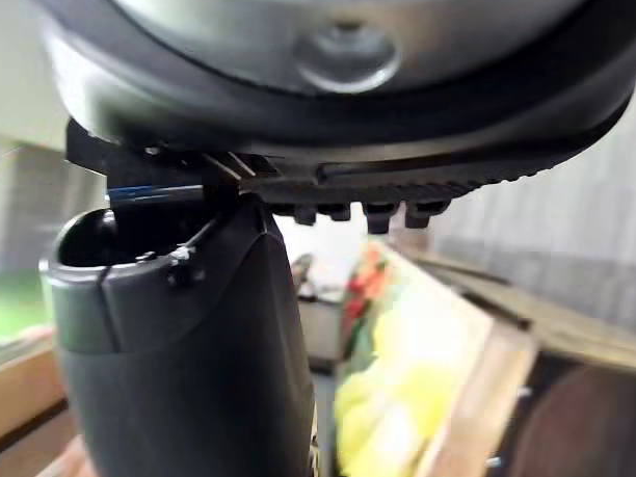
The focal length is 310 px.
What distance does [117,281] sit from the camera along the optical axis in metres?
0.051

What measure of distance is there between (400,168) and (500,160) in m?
0.022

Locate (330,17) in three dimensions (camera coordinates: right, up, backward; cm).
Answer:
(0.2, 3.0, -4.2)

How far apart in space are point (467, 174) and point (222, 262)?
0.058 m

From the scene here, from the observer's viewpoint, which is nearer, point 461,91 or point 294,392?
point 461,91

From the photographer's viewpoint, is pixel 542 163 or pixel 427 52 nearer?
pixel 427 52

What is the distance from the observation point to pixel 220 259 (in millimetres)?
62

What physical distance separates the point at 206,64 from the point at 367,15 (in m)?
0.025

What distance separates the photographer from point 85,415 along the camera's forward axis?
6.2 centimetres

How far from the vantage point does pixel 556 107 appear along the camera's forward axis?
0.055 metres

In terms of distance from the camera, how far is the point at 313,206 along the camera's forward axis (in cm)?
9.8

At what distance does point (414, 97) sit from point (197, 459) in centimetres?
8.0

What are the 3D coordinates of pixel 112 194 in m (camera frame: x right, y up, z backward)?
(-0.040, 0.009, -0.063)

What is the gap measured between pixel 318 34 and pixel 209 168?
0.031 meters

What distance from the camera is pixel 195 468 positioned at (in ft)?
0.206

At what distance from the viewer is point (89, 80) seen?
2.05 inches

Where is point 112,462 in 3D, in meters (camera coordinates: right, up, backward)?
(-0.043, -0.047, -0.065)

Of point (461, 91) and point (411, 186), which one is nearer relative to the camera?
point (461, 91)

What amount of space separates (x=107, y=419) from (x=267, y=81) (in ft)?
0.228

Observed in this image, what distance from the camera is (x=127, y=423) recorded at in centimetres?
6.1

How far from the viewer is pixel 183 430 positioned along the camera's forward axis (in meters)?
0.060
